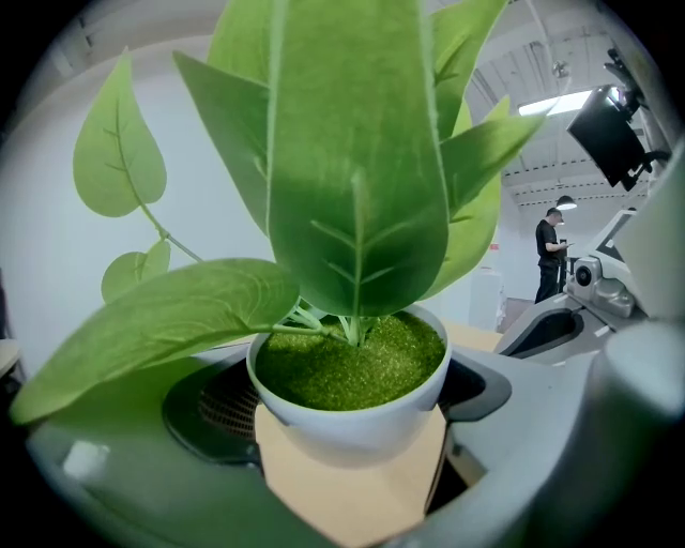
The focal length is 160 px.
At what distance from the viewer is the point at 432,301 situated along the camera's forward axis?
0.943 metres

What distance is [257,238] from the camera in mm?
660

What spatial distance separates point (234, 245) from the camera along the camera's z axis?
61.6 centimetres

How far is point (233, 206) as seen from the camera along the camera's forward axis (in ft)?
1.957

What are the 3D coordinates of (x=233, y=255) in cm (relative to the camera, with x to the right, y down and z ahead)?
(-47.4, -6.8, 61.6)

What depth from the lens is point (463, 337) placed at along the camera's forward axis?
422 mm

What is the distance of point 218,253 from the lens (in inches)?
23.02

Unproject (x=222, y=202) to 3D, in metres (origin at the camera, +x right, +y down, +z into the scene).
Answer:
(-0.527, -0.296, 0.570)

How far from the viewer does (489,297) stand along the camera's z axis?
109.9 centimetres

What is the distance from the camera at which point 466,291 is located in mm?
1042

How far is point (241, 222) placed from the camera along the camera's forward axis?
0.621 m

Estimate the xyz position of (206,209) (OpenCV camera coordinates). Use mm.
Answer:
(-588, -265, 539)

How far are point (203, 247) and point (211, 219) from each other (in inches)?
4.83
